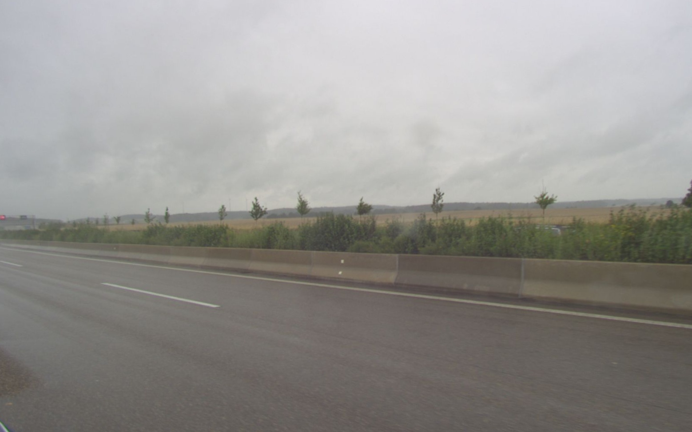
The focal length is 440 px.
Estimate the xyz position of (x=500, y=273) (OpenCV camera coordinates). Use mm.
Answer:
(3473, 1259, 9766)

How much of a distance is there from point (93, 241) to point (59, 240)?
29.5ft

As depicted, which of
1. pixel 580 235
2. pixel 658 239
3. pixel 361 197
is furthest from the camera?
pixel 361 197

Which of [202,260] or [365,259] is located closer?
[365,259]

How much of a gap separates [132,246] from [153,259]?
9.80 ft

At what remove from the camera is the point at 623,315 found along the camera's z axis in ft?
26.3

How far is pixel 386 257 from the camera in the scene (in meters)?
12.2

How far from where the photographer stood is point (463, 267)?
10.5 meters

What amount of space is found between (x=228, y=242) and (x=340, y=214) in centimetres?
638

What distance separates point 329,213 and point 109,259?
741 inches

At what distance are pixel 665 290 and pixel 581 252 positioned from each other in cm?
167

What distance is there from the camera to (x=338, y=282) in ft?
43.0

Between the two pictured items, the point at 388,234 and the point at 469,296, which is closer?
the point at 469,296

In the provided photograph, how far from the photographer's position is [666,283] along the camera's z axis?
303 inches

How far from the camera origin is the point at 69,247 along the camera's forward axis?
34.6 metres

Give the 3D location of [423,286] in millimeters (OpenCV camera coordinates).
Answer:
(1964, 1731, 11095)

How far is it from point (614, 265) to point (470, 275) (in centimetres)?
306

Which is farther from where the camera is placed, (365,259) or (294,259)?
(294,259)

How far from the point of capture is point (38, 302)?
1000cm

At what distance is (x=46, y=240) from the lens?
4044cm

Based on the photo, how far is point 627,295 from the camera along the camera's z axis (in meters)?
8.00

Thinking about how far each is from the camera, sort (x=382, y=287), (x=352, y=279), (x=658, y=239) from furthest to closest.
(x=352, y=279)
(x=382, y=287)
(x=658, y=239)

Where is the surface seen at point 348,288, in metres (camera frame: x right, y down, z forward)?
(0.08, 2.02, 12.74)
